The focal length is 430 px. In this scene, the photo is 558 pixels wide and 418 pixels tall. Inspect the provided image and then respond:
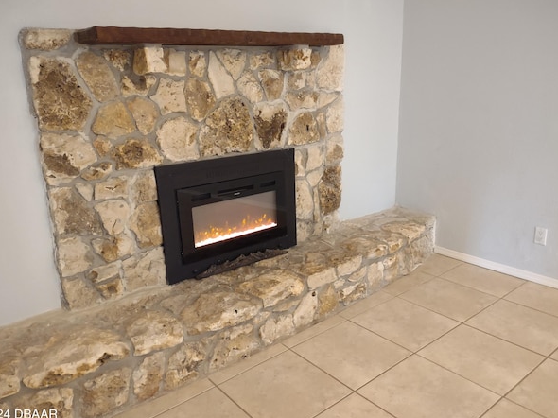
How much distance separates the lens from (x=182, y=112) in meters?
2.19

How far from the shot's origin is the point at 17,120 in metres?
1.78

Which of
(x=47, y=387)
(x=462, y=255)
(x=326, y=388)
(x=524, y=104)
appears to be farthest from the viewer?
(x=462, y=255)

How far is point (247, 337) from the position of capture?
2170mm

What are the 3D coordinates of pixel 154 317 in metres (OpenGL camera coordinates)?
(-0.58, -0.50, -1.99)

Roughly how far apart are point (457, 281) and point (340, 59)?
1.68 metres

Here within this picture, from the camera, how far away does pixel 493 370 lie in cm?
205

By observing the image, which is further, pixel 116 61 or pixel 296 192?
pixel 296 192

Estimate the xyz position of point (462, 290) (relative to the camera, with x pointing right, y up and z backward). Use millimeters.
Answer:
(1192, -530, -2815)

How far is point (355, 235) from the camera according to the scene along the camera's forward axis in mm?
2971

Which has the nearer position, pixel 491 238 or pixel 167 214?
pixel 167 214

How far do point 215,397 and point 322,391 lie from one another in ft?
1.57

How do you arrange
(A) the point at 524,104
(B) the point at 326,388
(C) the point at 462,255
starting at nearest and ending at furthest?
(B) the point at 326,388
(A) the point at 524,104
(C) the point at 462,255

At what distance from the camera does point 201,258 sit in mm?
2402

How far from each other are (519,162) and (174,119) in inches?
84.9

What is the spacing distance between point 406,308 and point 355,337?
1.53ft

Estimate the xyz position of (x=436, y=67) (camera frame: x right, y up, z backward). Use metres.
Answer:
(1.12, 1.01, -3.09)

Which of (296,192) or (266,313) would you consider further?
(296,192)

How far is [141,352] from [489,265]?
2442 mm

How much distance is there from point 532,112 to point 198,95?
202cm

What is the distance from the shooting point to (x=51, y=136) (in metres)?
1.84

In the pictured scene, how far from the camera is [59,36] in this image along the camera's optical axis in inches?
70.1

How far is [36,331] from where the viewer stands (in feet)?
6.24
